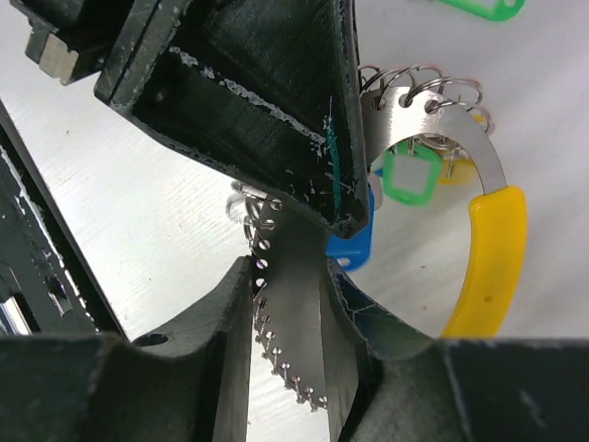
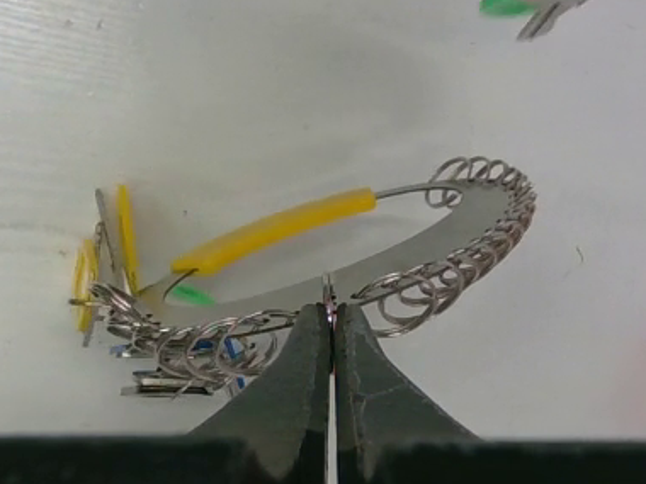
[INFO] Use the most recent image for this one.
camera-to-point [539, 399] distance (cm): 32.4
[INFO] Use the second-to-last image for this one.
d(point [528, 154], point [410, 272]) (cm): 7.8
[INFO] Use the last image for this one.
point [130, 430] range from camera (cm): 24.5
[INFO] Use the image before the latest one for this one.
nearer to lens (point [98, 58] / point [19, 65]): point [98, 58]
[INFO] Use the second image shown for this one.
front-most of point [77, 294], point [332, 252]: point [77, 294]
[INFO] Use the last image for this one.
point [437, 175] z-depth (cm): 29.3
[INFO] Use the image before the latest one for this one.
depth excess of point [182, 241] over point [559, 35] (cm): 4.9
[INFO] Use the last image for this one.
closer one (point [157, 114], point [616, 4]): point [157, 114]
